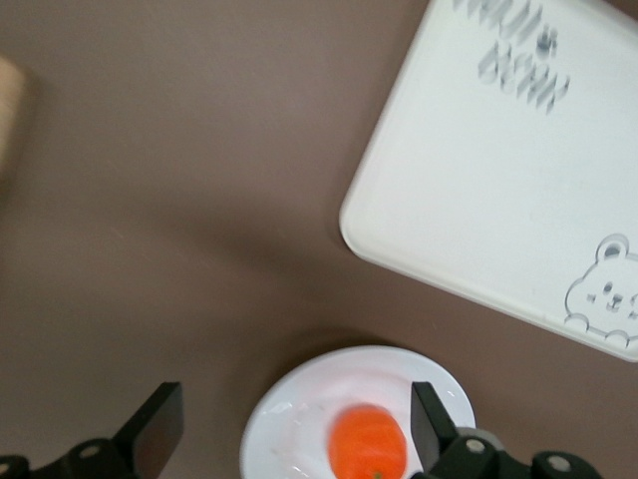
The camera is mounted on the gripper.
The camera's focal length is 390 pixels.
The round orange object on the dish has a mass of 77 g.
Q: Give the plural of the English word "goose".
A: Geese
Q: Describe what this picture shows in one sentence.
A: A dark two-fingered gripper reaches over a brown surface towards a round orange object on a white plate, with a white board or tray bearing a cartoon bear nearby.
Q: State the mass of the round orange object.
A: 77 g
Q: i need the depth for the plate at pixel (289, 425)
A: Approximately 37.6 cm.
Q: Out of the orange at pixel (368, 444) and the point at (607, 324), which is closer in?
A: The orange at pixel (368, 444).
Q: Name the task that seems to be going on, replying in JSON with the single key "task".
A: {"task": "picking up or placing the orange object on the white plate"}
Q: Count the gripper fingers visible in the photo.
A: Two gripper fingers
